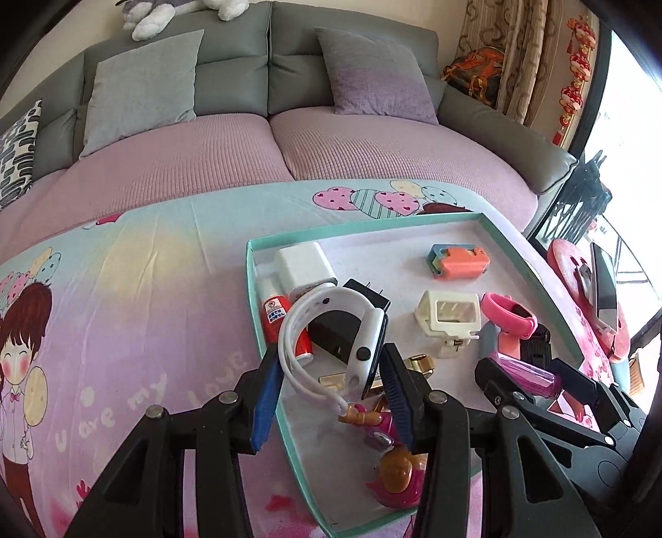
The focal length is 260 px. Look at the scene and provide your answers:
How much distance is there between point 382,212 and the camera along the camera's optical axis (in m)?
0.300

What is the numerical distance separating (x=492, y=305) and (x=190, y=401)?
0.839ft

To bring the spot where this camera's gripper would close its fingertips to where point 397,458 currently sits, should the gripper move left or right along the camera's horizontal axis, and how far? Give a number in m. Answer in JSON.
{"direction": "right", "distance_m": 0.037}

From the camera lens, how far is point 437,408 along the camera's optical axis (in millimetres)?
68

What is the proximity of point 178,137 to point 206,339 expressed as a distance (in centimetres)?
53.8

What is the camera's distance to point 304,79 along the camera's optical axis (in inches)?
25.41

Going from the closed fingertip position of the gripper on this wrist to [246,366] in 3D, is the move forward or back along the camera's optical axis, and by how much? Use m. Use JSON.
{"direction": "forward", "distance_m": 0.041}

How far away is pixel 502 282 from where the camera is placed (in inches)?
9.75

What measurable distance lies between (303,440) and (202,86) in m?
0.924

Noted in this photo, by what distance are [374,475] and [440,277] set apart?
0.616ft

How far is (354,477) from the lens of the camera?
130 mm

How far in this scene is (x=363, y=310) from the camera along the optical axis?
0.384 feet

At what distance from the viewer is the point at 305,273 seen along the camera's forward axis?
0.641 feet

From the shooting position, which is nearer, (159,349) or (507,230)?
(159,349)

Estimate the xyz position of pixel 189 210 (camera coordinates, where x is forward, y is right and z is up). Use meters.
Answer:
(0.272, -0.175, 0.092)

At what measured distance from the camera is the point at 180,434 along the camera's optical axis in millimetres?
60

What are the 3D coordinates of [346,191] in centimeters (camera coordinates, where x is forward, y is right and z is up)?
(32.8, 2.2, 12.6)

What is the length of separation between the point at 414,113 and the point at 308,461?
3.106 ft

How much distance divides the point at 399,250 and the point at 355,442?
186 millimetres

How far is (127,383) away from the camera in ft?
0.470

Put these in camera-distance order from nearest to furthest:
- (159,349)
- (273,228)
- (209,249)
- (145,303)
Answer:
(159,349), (145,303), (209,249), (273,228)

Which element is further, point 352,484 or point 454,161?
point 454,161

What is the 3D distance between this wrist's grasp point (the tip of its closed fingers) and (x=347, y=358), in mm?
47

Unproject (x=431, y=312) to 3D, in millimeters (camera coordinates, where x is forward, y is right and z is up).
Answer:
(183, 78, -21)

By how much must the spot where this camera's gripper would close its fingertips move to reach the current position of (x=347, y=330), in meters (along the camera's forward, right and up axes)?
(0.035, 0.012, 0.005)

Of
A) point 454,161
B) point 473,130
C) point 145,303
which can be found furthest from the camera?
point 473,130
